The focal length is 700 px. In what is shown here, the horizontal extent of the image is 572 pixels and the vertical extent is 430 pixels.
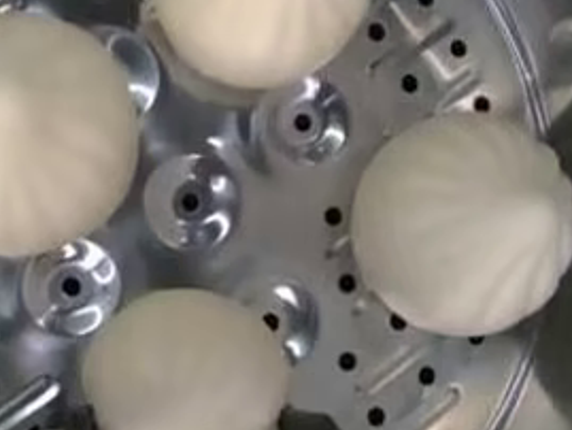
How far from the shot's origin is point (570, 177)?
27.8cm

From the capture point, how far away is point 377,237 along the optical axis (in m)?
0.25

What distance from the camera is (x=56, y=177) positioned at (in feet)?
0.61

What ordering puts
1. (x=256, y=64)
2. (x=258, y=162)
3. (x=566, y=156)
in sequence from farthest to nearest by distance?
1. (x=566, y=156)
2. (x=258, y=162)
3. (x=256, y=64)

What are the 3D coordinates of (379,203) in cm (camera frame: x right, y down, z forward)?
(3.0, -0.4, 24.8)

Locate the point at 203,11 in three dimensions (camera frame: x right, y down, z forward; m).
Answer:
(-0.027, -0.064, 0.222)

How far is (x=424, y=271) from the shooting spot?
240 millimetres

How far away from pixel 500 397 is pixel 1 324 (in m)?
0.18

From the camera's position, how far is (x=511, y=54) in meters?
0.29

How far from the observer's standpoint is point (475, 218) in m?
0.23

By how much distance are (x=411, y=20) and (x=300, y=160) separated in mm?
71

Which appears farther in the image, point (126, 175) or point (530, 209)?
point (530, 209)

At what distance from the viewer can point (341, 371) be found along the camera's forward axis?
258mm

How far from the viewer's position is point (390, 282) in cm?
24.8

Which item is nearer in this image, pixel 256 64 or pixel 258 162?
pixel 256 64

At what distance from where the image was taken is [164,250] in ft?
0.79

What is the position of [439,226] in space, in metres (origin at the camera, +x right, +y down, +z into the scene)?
(0.048, 0.004, 0.237)

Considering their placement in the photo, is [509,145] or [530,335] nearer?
[509,145]

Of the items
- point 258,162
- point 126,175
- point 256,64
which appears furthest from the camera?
point 258,162

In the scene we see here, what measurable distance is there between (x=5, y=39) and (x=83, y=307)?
0.302 ft

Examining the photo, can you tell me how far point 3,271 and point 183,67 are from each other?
0.10m
